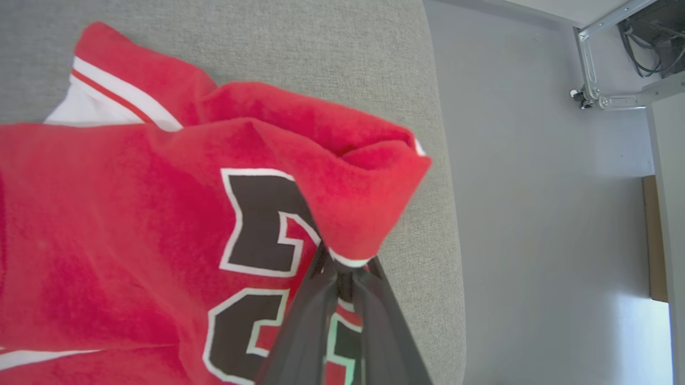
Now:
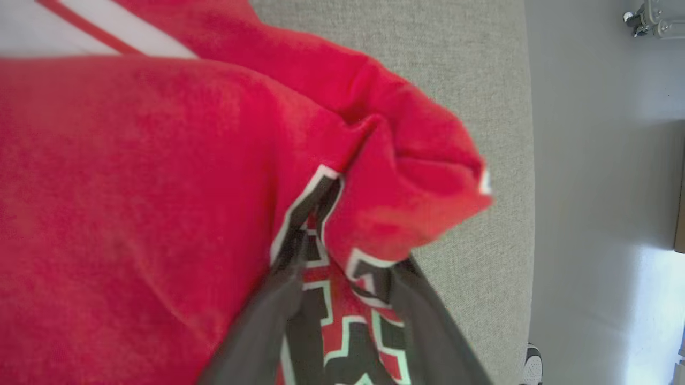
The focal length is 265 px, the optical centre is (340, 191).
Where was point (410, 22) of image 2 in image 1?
[354, 103]
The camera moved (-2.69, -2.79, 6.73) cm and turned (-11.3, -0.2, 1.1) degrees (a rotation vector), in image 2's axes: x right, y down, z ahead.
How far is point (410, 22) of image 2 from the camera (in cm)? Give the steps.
Match in image 1: (354, 103)
Lens distortion: small
Without the rotation = (354, 103) rotated by (11.3, 0.2, -1.1) degrees = (354, 40)
Disparity in x = 354 - 410 = -56 px
Pixels from centre = 354 - 340 = 14 px
Depth = (focal length · move right - pixels from centre · move ahead) / disparity = (265 · (-2.69) - 14 · 6.73) / (-56) = (-712.85 - 94.22) / (-56) = -807.07 / (-56) = 14.4 cm
